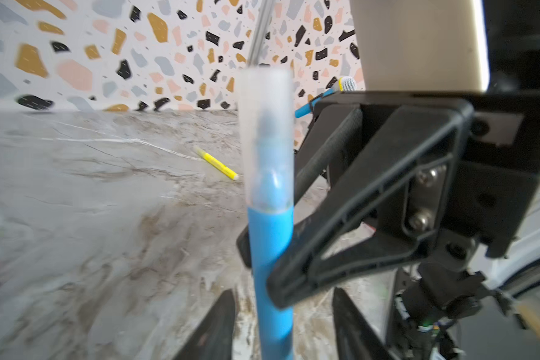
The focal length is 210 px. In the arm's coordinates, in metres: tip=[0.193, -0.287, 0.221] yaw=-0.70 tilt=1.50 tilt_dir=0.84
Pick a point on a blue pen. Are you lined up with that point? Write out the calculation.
Blue pen: pixel (271, 243)
Spot straight below the gripper: (287, 299)
Gap right in the picture ≈ -0.021 m
Gap up in the picture ≈ -0.009 m (as if seen from straight overhead; perspective puts the point's pixel above the landing spot)
Picture right, in the arm's axes = (cos(yaw), sin(yaw)) = (cos(-0.70), sin(-0.70)) = (0.765, -0.644)
Picture up, in the arm's axes = (-sin(yaw), cos(yaw)) = (0.644, 0.765)
Move = gap right * picture right + gap up * picture up = -0.021 * (0.765, -0.644) + (-0.009) * (0.644, 0.765) = (-0.022, 0.007) m
New position = tip + move = (0.193, -0.287) + (-0.022, 0.007) = (0.171, -0.280) m
Length of the move = sqrt((-0.022)^2 + 0.007^2) = 0.023 m
Lined up (within 0.02 m)? 0.023 >= 0.02, so no
